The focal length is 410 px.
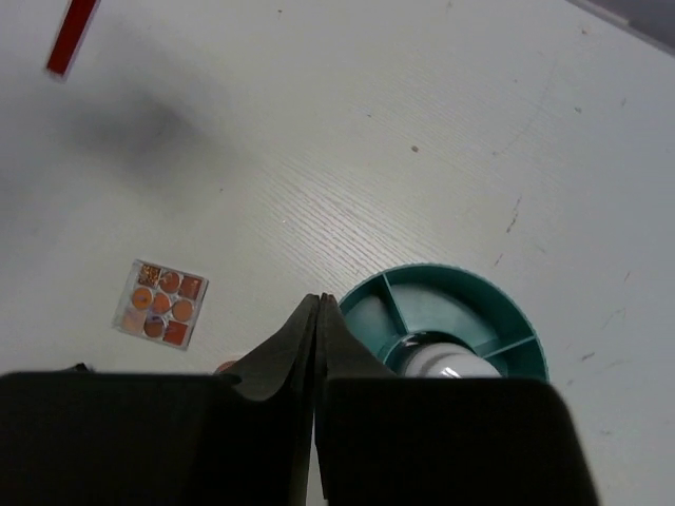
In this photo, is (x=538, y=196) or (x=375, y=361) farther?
(x=538, y=196)

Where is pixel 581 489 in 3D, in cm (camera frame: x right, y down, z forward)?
(1.8, 1.7, 3.0)

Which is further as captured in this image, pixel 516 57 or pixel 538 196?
pixel 516 57

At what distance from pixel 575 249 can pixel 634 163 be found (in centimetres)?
10.0

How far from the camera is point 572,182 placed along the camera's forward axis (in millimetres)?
372

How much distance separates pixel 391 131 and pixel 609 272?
0.230m

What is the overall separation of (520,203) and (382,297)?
0.156 metres

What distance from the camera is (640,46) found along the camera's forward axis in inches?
15.46

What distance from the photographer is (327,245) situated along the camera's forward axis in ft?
1.231

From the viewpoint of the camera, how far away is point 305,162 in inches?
15.43

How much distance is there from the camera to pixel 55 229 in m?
0.396

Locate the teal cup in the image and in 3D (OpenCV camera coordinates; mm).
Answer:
(480, 290), at (98, 22, 284)

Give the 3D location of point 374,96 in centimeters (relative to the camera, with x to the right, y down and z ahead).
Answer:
(3.6, -15.8, 40.1)

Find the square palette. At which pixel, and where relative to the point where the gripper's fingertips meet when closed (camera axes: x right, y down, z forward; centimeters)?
[161,304], offset (-15.3, 2.4, 22.2)

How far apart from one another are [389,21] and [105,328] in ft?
1.329

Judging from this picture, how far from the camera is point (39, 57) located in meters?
0.436

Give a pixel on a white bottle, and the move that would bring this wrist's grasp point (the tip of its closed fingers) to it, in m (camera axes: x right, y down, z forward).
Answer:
(448, 364), offset (0.053, 0.027, 0.023)

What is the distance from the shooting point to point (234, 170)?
39.6 cm

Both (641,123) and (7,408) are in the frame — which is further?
(641,123)

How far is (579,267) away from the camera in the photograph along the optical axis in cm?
35.7
